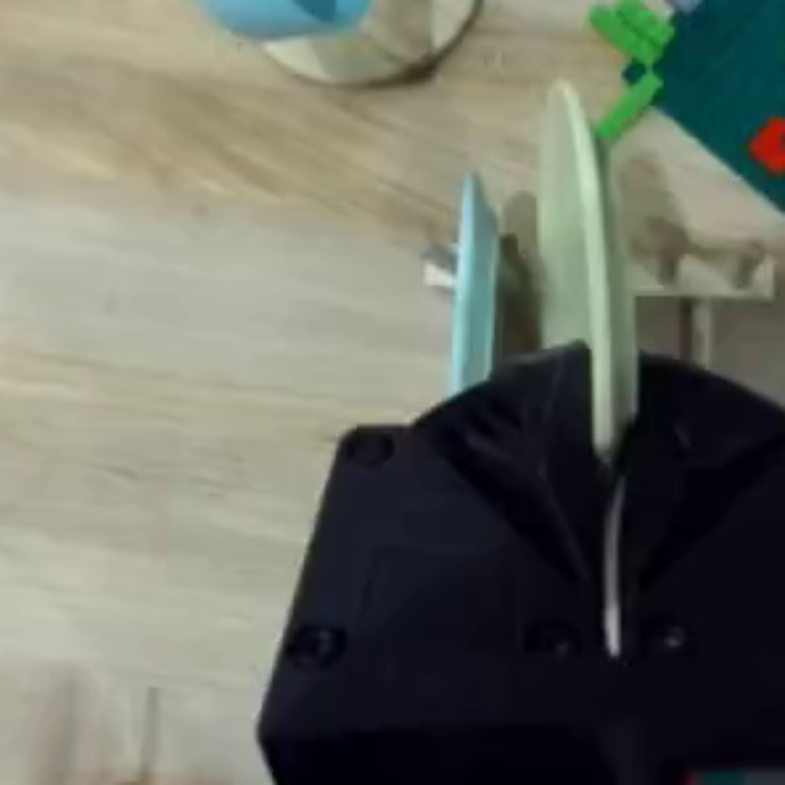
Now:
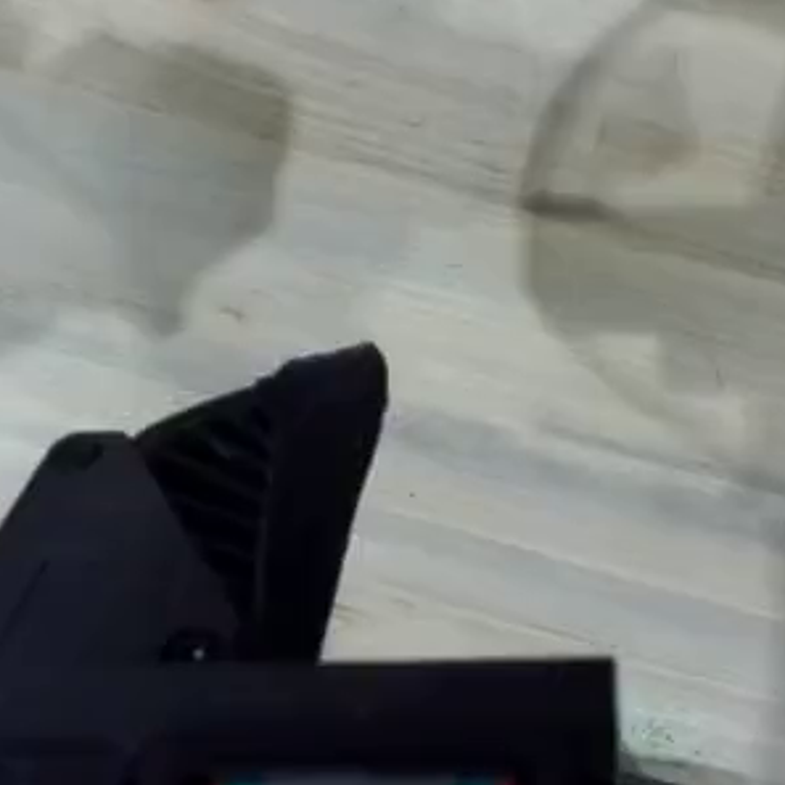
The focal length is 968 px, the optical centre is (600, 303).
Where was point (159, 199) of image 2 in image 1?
out of view
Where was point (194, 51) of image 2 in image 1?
out of view
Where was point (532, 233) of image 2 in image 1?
out of view
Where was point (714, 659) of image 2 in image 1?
out of view
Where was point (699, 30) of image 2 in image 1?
out of view
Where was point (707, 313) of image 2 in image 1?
out of view
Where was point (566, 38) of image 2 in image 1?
out of view
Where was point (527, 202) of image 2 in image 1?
out of view
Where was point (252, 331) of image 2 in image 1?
out of view
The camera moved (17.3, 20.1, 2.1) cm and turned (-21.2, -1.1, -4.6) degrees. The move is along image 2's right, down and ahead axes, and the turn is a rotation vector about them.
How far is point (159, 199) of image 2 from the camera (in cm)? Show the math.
Same point in image 1: out of view, so can't triangulate
Depth by eye ≈ 39.4 cm
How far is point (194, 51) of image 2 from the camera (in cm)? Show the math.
Same point in image 1: out of view, so can't triangulate
Depth by eye ≈ 37.7 cm
